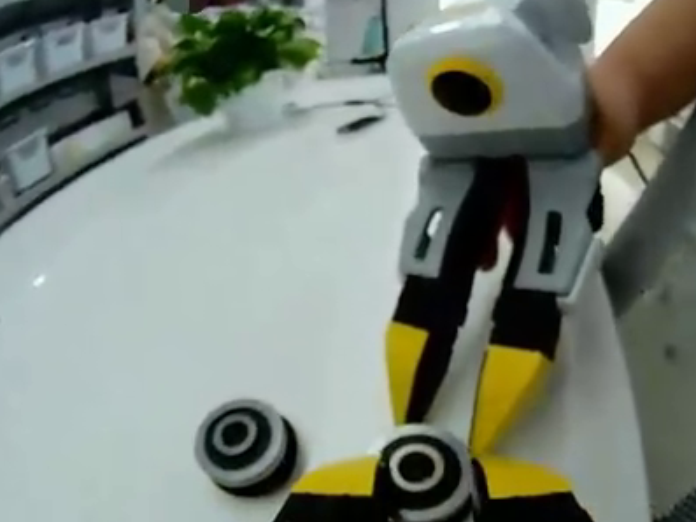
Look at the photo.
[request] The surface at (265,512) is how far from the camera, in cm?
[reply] It's roughly 12.6 centimetres from the lens.
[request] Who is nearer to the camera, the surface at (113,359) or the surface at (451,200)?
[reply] The surface at (451,200) is closer.
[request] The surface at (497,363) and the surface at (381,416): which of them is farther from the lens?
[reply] The surface at (381,416) sits farther back.
